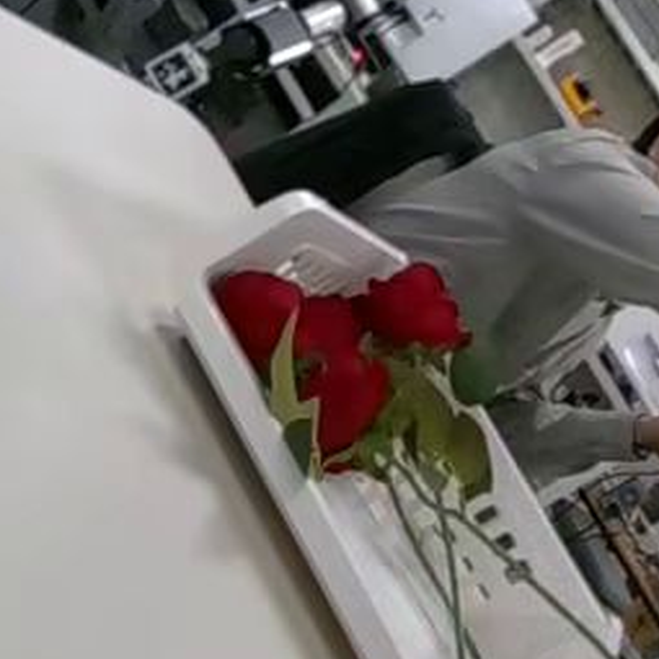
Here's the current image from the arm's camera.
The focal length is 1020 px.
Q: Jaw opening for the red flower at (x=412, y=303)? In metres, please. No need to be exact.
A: roughly 0.07 m
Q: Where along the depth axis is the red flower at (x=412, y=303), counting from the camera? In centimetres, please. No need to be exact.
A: Depth: 78 cm.
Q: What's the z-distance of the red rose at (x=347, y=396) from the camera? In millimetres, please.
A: Maybe 685 mm.
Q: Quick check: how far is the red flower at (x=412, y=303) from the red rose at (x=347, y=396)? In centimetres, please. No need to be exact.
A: Just about 12 cm.
